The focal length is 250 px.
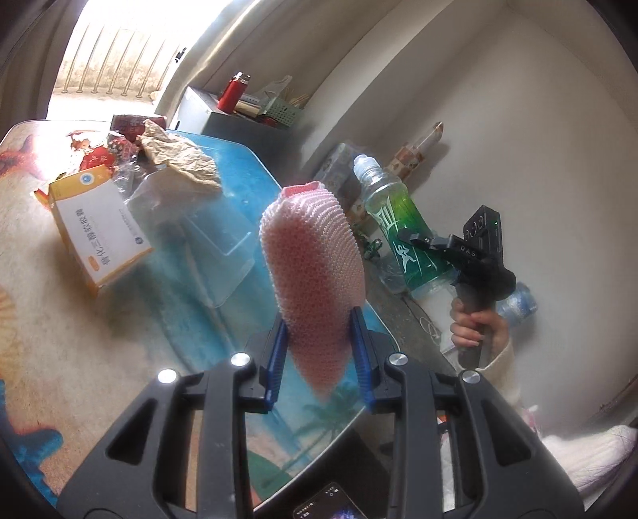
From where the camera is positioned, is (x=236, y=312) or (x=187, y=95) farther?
(x=187, y=95)

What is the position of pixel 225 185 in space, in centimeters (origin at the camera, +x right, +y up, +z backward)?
(-15.1, 11.1, -35.9)

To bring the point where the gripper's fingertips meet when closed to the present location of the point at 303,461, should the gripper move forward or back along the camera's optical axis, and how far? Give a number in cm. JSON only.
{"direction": "forward", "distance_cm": 2.3}

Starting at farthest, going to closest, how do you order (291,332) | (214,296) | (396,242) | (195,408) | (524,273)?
1. (524,273)
2. (396,242)
3. (214,296)
4. (291,332)
5. (195,408)

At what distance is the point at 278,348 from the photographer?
9.1 centimetres

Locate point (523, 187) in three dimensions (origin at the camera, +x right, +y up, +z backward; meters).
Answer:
(1.358, 0.452, -1.174)

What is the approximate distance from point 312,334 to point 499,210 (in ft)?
5.631

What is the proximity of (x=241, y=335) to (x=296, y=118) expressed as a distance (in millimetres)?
1266

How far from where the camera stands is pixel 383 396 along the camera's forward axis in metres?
0.065

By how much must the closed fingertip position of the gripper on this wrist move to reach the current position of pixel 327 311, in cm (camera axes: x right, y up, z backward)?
(0.3, 1.0, 2.5)

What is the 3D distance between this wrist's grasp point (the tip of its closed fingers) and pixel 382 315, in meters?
1.241

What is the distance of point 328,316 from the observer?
0.106 metres

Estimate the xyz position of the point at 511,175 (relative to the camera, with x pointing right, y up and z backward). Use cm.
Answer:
(127.7, 53.6, -120.0)

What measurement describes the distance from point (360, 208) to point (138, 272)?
59.95 inches

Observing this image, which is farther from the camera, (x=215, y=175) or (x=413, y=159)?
(x=413, y=159)

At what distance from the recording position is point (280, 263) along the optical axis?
0.097 m

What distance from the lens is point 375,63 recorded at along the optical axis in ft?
3.283

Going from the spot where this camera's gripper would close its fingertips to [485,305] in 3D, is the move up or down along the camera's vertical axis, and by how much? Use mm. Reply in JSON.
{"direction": "down", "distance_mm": 30}

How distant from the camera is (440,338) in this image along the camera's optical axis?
5.075 feet

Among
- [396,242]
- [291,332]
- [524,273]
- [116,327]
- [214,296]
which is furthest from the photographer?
[524,273]

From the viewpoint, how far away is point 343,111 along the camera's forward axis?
1.161 metres

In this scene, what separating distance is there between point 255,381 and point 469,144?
1.797 metres

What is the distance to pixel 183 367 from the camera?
0.160 metres

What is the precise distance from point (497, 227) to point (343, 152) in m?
1.192

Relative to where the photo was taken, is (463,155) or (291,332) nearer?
(291,332)

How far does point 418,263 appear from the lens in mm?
284

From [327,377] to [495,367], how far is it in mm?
273
